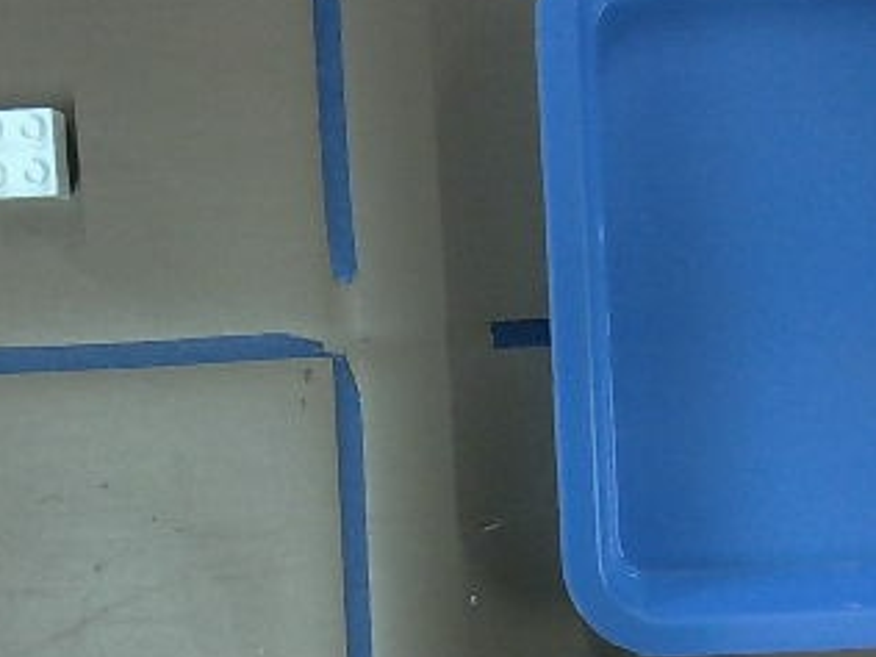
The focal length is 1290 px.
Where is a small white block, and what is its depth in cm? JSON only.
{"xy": [18, 159], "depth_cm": 47.0}
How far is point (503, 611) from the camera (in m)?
0.498
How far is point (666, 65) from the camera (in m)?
0.472
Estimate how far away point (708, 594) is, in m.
0.481
